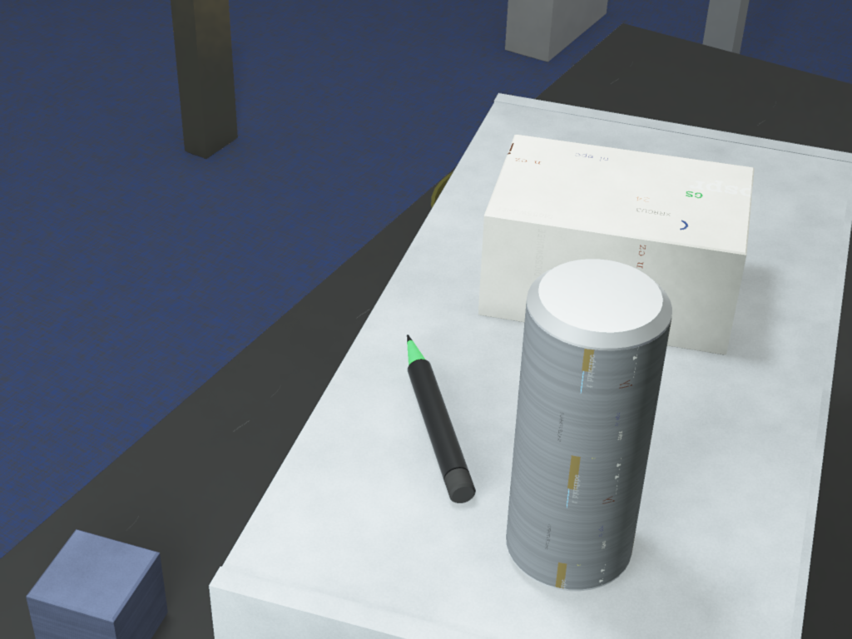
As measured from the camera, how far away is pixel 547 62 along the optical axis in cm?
351.5

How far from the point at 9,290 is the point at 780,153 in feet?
6.898

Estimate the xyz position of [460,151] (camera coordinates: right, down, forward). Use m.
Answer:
(0.080, -0.391, 3.146)

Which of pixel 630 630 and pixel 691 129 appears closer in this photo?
pixel 630 630

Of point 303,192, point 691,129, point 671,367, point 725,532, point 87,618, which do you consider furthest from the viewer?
point 303,192

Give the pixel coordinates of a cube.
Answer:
(99, 591)

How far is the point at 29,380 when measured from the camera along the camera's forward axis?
245.6 cm

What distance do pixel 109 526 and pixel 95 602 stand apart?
0.126 meters

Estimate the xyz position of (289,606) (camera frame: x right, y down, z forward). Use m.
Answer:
(-0.055, 0.115, 0.545)

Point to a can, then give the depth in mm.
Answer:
(584, 420), 495 mm

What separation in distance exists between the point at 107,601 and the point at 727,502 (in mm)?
359

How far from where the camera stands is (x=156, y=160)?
307.9 cm

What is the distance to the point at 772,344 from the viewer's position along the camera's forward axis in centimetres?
69.0

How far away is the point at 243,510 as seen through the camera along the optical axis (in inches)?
35.27

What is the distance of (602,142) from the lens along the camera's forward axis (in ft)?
2.787

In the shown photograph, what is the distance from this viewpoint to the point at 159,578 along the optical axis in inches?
31.50

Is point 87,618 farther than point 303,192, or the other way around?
point 303,192

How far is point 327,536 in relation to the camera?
0.577 m

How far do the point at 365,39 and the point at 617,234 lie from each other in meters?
3.035
